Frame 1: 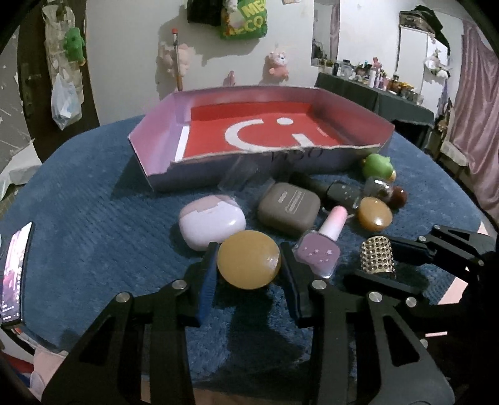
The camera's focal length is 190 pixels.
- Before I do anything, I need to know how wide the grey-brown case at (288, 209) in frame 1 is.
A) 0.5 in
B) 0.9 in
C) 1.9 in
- C
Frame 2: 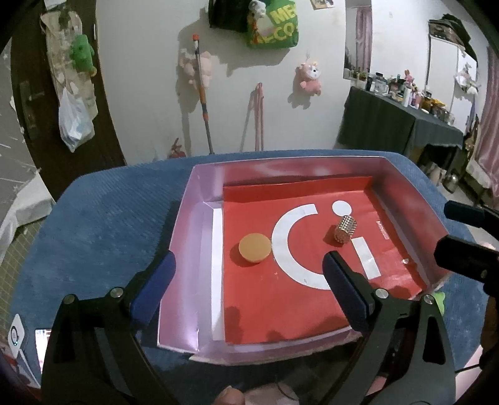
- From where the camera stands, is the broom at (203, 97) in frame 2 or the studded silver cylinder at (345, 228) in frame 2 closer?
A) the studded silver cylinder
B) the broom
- A
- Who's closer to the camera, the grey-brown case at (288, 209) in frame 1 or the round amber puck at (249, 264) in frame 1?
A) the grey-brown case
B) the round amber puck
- B
